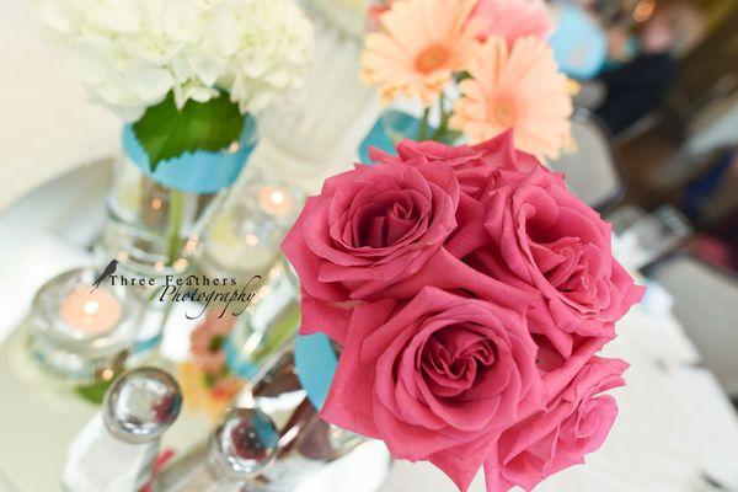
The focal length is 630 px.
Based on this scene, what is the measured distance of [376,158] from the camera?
0.42 metres

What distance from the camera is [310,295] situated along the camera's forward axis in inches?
14.2

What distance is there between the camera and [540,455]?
0.35 m

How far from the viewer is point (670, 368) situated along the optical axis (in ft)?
3.61

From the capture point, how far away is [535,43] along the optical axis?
21.2 inches

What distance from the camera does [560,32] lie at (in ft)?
7.88

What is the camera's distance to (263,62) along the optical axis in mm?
506

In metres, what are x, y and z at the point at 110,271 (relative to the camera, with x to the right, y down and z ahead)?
(-0.21, 0.02, 0.50)

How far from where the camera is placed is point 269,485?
568 millimetres

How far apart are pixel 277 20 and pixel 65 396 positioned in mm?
398

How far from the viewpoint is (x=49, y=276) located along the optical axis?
2.26ft

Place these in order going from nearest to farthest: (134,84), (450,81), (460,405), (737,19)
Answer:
(460,405)
(134,84)
(450,81)
(737,19)

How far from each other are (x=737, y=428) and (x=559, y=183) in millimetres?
963

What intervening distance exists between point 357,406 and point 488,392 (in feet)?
0.23

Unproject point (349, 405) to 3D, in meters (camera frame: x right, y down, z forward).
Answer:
(-0.01, 0.09, 0.34)

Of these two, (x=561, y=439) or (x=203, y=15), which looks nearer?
(x=561, y=439)

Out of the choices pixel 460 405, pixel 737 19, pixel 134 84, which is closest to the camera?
pixel 460 405

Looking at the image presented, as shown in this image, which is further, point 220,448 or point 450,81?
point 450,81

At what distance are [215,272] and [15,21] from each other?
1.68ft

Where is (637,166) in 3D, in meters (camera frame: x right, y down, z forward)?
(1.38, -0.41, 3.25)

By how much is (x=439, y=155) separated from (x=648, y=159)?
10.5 feet

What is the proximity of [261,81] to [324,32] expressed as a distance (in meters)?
0.35

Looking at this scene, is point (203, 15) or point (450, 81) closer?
point (203, 15)
